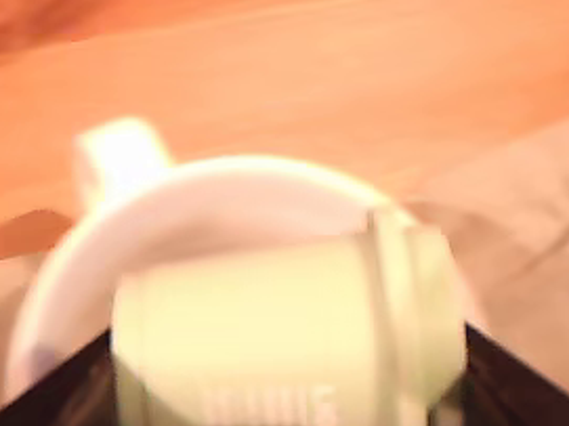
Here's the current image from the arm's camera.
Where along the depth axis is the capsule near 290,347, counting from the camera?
11.1 centimeters
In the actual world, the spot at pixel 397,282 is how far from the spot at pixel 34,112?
18.4 centimeters
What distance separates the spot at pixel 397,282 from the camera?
11.0 centimeters
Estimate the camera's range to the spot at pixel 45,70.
27.5 centimeters
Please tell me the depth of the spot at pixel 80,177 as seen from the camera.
19.9 centimeters
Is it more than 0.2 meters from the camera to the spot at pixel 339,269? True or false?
False
